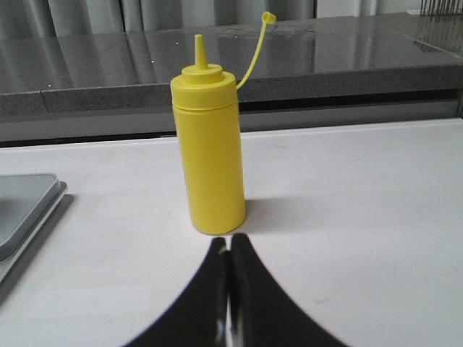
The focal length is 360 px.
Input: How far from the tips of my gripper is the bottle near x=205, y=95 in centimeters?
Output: 22.4cm.
